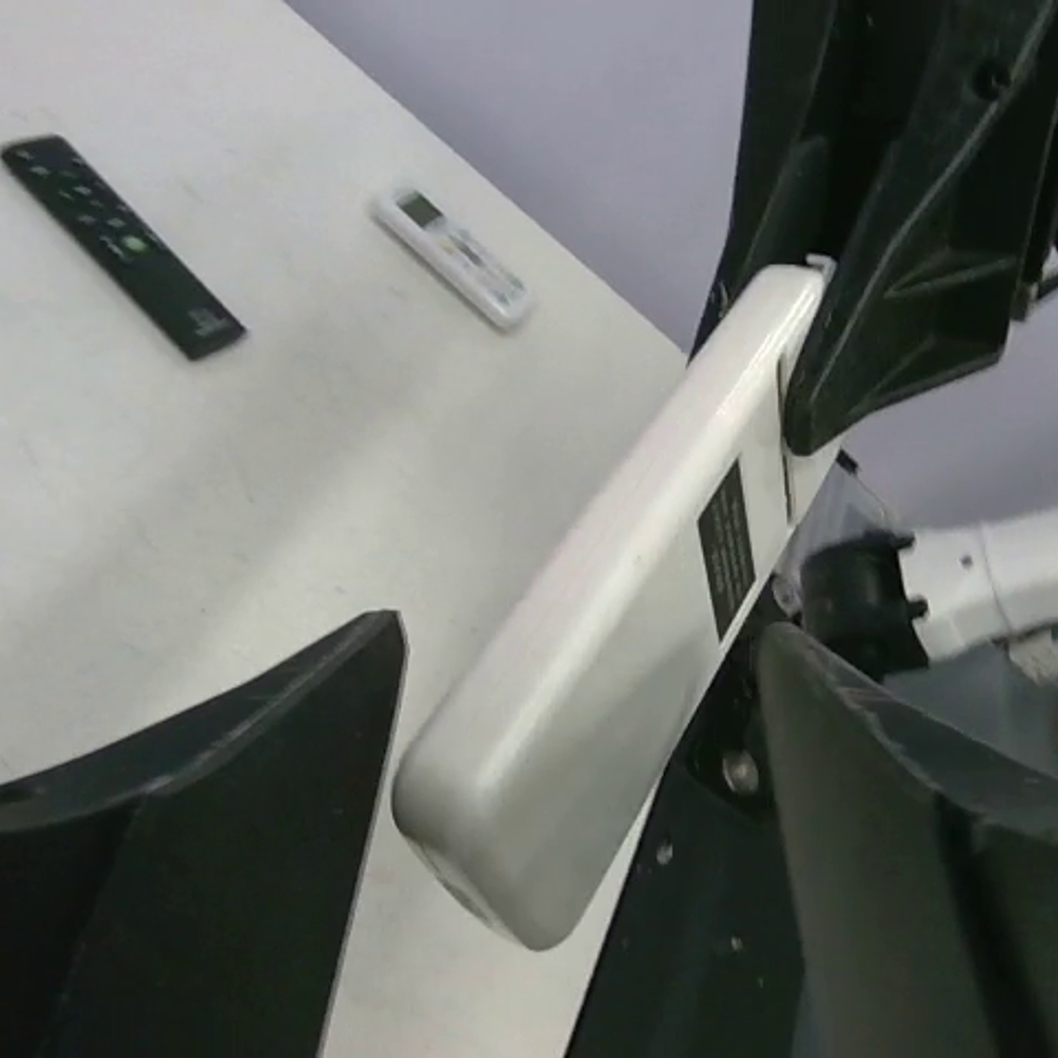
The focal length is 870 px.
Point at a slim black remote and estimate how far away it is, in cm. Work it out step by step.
Pixel: (45, 164)
Opposite edges: (24, 141), (222, 348)
Size in pixels = √((222 − 24)² + (348 − 141)²) = 286 px
Physical size ≈ 15.1 cm
Distance = focal length × physical size / size in pixels = 870 × 15.1 / 286 = 45.9 cm
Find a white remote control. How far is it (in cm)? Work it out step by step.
Pixel: (450, 252)
Opposite edges: (388, 194), (523, 317)
Size in pixels = √((523 − 388)² + (317 − 194)²) = 183 px
Physical size ≈ 12.8 cm
Distance = focal length × physical size / size in pixels = 870 × 12.8 / 183 = 60.9 cm
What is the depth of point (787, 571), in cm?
69.5
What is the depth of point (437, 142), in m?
0.707
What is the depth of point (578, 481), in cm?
61.7
